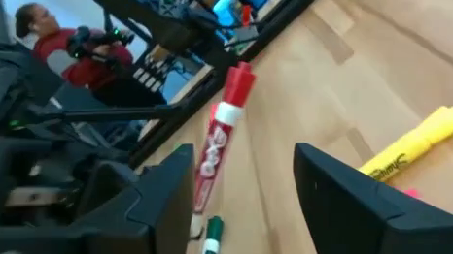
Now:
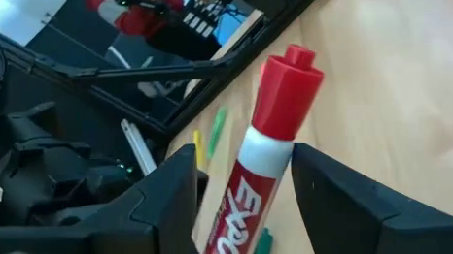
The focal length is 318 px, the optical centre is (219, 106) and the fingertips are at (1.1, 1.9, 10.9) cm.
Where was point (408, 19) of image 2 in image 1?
[309, 73]
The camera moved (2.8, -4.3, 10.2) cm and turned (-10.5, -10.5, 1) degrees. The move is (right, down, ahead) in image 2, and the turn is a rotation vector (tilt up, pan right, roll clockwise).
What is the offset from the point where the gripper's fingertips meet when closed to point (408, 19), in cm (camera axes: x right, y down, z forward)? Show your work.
Same point in image 1: (309, 73)
Lens distortion: small, but the point shifts too little to triangulate reliably
Depth by eye ~ 25.8 cm
Right of the camera ~ 15.5 cm
Down from the camera ~ -7.1 cm
Offset = (right, down, depth) - fingertips = (15.5, -7.1, 25.8) - (1.1, 1.9, 10.9) = (14.4, -9.0, 14.9) cm
If I closed now, would that point be between the fingertips? no
